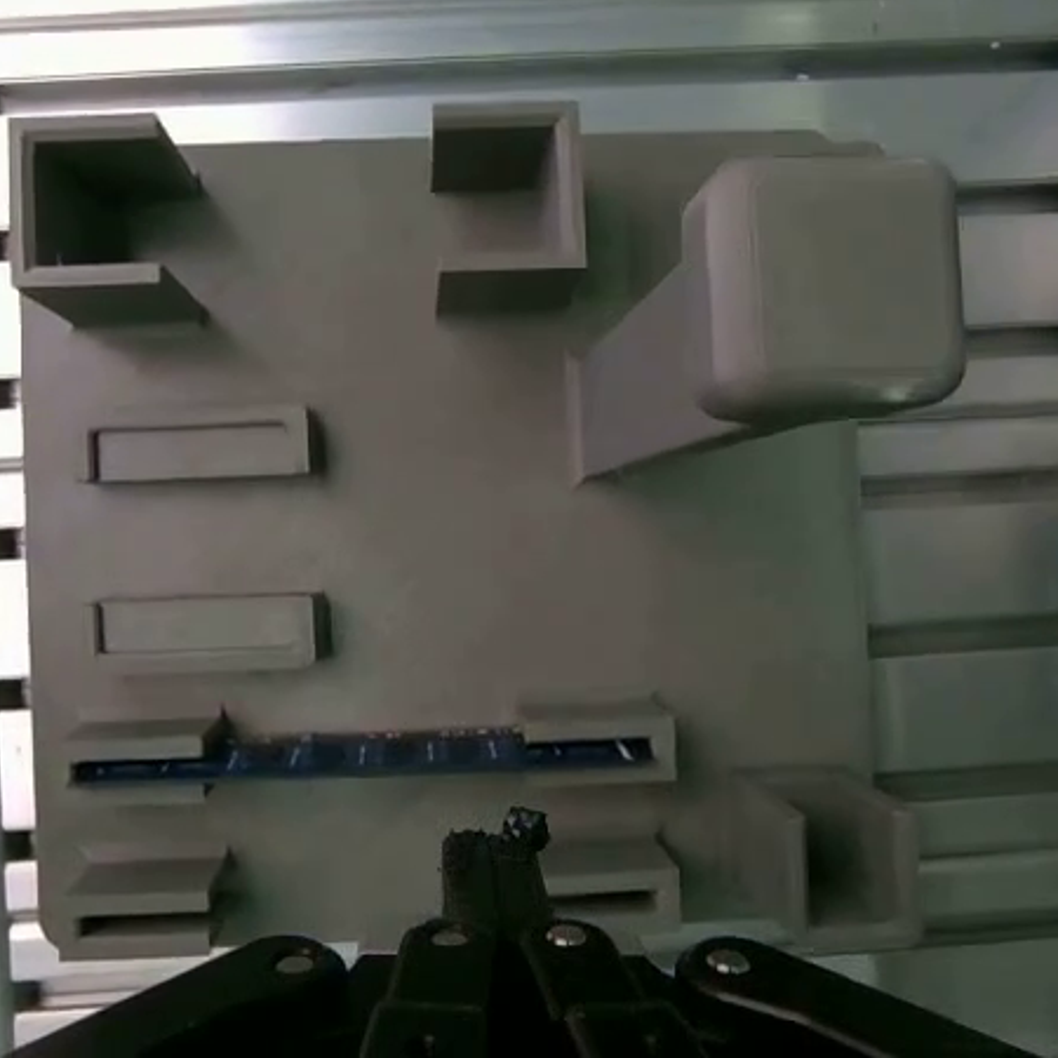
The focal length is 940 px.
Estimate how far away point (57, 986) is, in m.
0.244
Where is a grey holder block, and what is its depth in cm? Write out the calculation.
Position in the image: (88, 175)
Opposite edges: (101, 115), (109, 324)
Size in the image = √((109 − 101)² + (324 − 115)²) = 209 px
Actual size ≈ 4.8 cm
Distance = focal length × actual size ÷ size in the image = 940 × 4.8 ÷ 209 = 21.6 cm
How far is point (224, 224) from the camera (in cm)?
24.2
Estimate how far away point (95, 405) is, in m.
0.241
